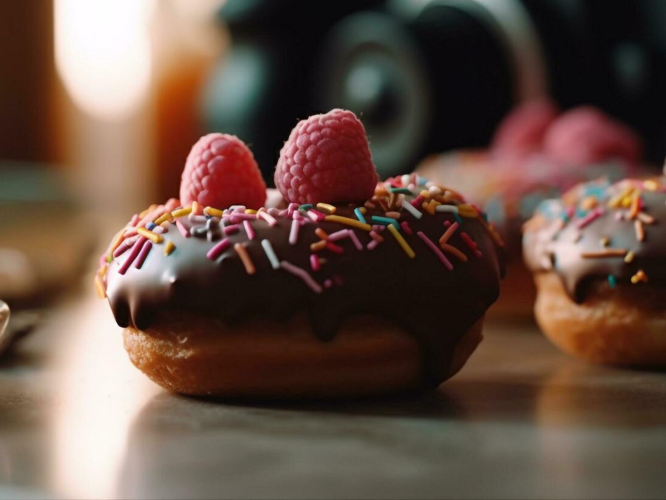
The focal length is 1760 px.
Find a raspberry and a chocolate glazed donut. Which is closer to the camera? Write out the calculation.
Raspberry: pixel (591, 138), depth ≈ 50.0 cm
Chocolate glazed donut: pixel (313, 271), depth ≈ 32.8 cm
Depths: 32.8 < 50.0
Answer: chocolate glazed donut
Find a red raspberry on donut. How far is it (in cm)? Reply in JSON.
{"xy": [326, 161], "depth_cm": 34.0}
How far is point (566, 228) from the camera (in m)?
0.38
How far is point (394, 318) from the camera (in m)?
0.33
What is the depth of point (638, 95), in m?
0.54
